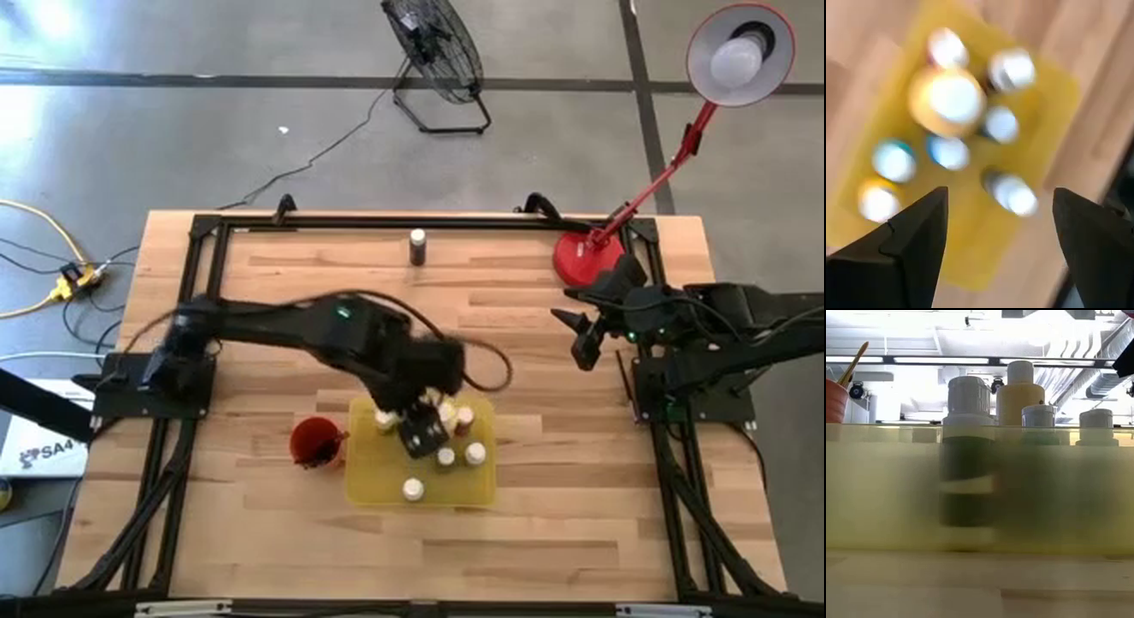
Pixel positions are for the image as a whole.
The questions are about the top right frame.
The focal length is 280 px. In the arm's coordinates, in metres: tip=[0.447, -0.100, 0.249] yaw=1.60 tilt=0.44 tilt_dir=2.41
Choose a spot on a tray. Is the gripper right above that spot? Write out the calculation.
Tray: pixel (999, 248)
Going straight down, the gripper lands at: (924, 166)
Gap right in the image ≈ 0.094 m
Gap up in the image ≈ -0.109 m
Image right, in the arm's axes = (cos(yaw), sin(yaw)) = (cos(1.60), sin(1.60)) = (-0.029, 1.000)
Image up, in the arm's axes = (-sin(yaw), cos(yaw)) = (-1.000, -0.029)
Move = gap right × image right + gap up × image up = 0.094 × (-0.029, 1.000) + (-0.109) × (-1.000, -0.029) = (0.106, 0.097) m
Goal = tip + move = (0.447, -0.100) + (0.106, 0.097) = (0.553, -0.003) m
Length of the move = √(0.106² + 0.097²) = 0.144 m
Lined up (within 0.02 m)? 0.144 ≥ 0.02, so no
